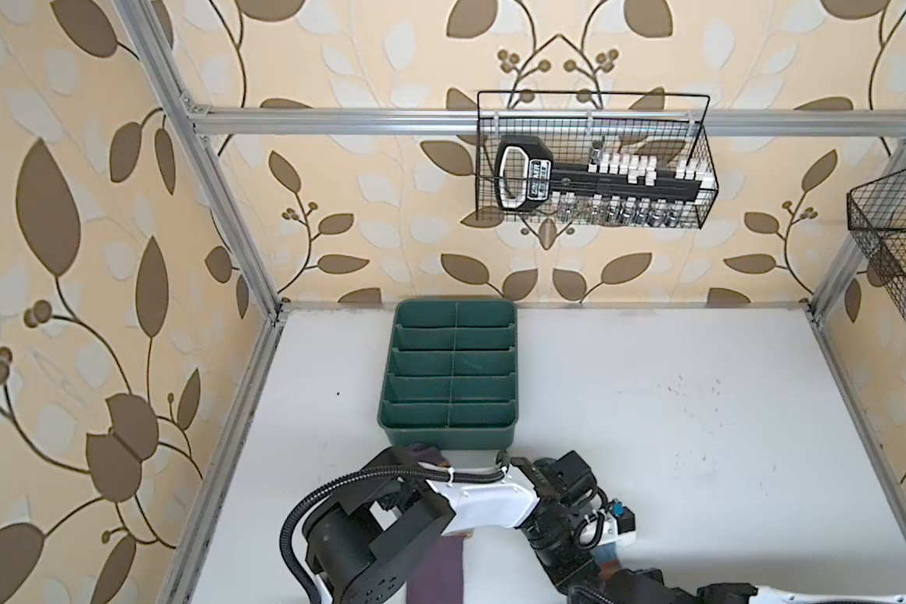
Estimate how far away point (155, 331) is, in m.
0.89
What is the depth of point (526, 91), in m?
0.91
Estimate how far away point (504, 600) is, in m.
0.84
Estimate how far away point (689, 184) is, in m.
0.85
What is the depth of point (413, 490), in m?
0.55
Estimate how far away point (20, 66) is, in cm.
64.6
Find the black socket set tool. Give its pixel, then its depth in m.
(528, 177), 0.852 m
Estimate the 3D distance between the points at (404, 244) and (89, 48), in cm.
54.6
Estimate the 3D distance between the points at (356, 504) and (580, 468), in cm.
33.7
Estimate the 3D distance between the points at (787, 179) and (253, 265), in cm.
103.4
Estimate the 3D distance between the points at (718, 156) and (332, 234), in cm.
73.1
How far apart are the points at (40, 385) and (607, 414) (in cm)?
82.8
